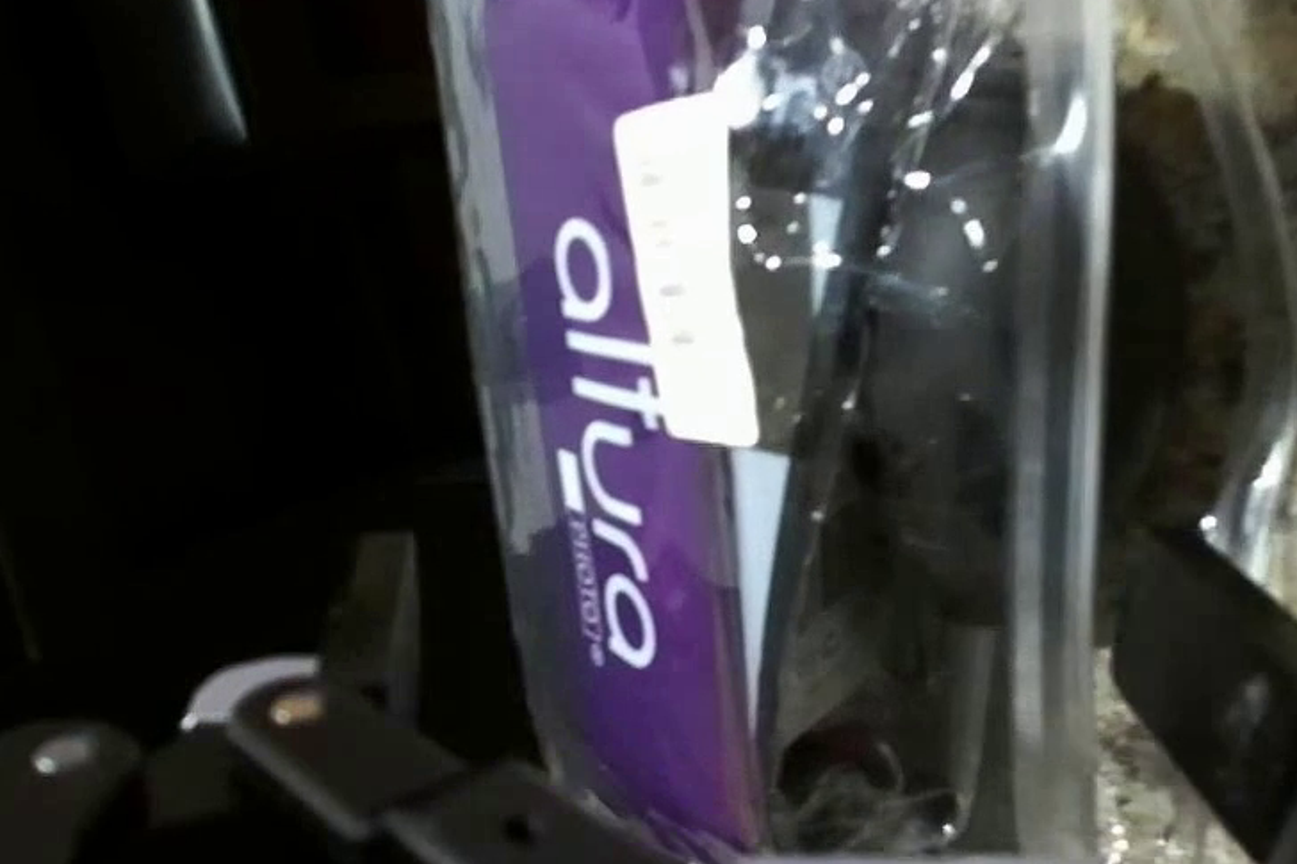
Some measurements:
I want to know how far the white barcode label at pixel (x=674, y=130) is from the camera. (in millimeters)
192 mm.
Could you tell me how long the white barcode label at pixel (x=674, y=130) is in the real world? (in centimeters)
5.1 cm.
